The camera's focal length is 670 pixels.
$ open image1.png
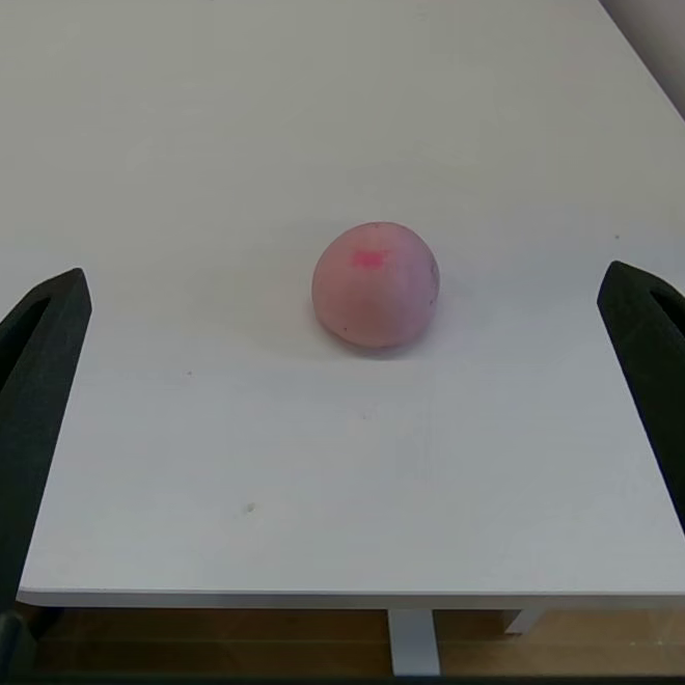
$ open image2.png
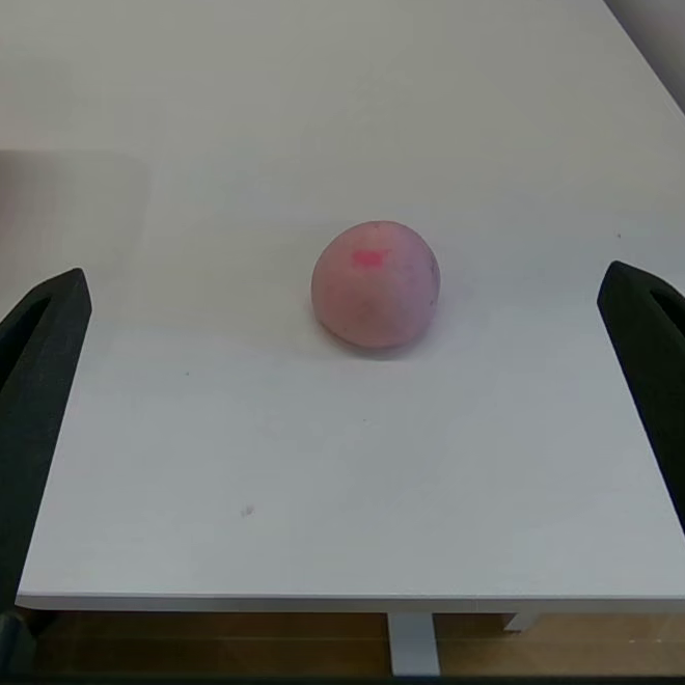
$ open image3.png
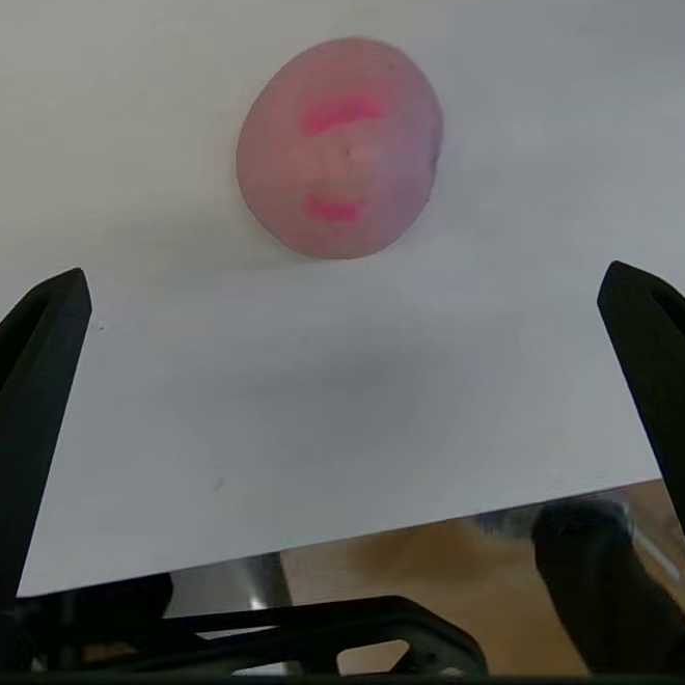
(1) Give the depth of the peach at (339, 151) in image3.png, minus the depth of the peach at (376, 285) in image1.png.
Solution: -9.1 cm
